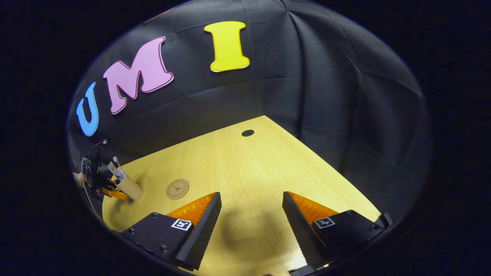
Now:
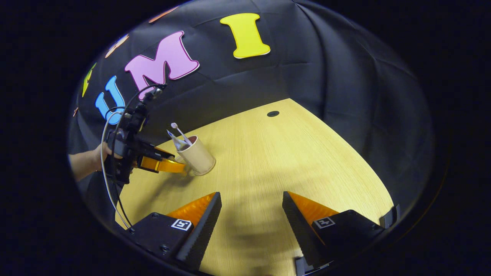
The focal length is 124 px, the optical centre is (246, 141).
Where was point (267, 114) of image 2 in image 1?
[242, 133]
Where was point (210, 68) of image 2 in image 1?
[184, 82]
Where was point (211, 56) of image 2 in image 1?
[187, 68]
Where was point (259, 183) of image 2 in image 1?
[239, 212]
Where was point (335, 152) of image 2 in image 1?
[316, 174]
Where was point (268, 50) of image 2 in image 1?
[247, 64]
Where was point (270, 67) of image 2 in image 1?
[247, 82]
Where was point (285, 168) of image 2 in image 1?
[266, 195]
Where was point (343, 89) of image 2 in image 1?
[321, 105]
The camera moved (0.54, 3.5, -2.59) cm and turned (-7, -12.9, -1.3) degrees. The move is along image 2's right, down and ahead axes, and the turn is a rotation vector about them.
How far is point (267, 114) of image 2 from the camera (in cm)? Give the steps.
Same point in image 1: (242, 133)
Lens distortion: small
Without the rotation = (242, 133) rotated by (7, 12.9, 1.3) degrees = (271, 117)
Shift in x = 271 − 267 = 4 px, too small to triangulate
Estimated depth ≈ 52.0 cm
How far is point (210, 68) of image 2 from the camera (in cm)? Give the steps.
Same point in image 1: (184, 82)
Lens distortion: too large to triangulate
Estimated depth ≈ 43.0 cm
